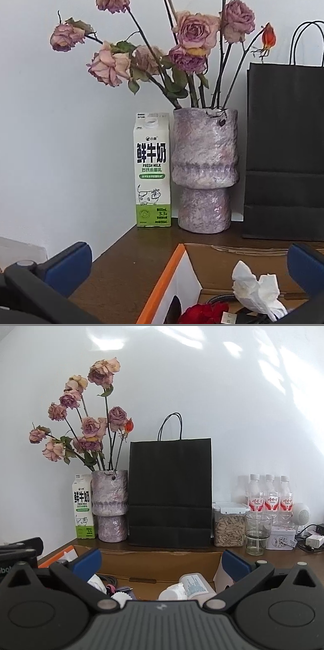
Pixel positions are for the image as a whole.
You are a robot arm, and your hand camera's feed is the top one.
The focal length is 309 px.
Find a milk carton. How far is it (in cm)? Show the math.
Location: (152, 171)
Endpoints: (151, 113), (153, 226)
Apparent size = sqrt((153 - 151)^2 + (226 - 113)^2) = 113 px
Actual size: about 23.3 cm
Distance = focal length * actual size / apparent size = 309 * 23.3 / 113 = 63.7 cm
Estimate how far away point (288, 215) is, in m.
0.55
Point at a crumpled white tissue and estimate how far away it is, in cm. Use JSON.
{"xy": [257, 289], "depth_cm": 23.3}
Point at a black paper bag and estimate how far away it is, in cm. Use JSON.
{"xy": [311, 156], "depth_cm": 52.6}
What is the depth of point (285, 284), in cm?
35.8
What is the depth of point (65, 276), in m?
0.11
